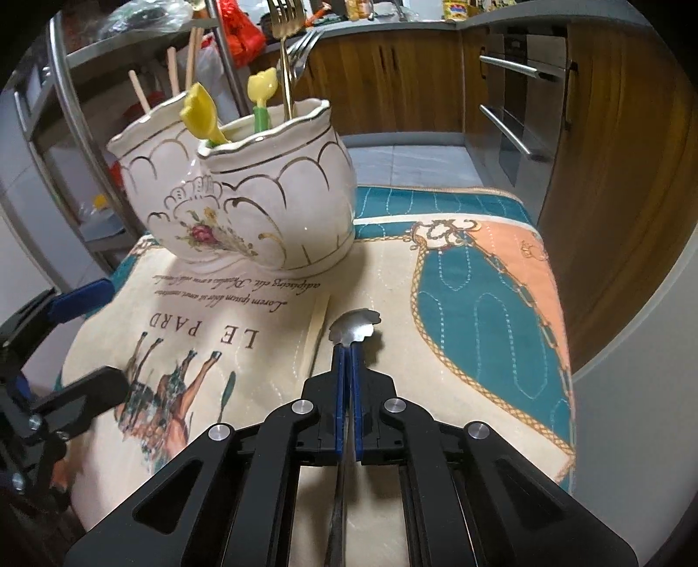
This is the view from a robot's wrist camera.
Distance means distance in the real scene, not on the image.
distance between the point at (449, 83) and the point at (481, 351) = 1.54 metres.
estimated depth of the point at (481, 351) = 0.12 metres.
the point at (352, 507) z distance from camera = 0.09 metres.
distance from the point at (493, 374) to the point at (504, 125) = 0.80 metres.
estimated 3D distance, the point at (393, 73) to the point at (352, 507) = 1.61 metres.
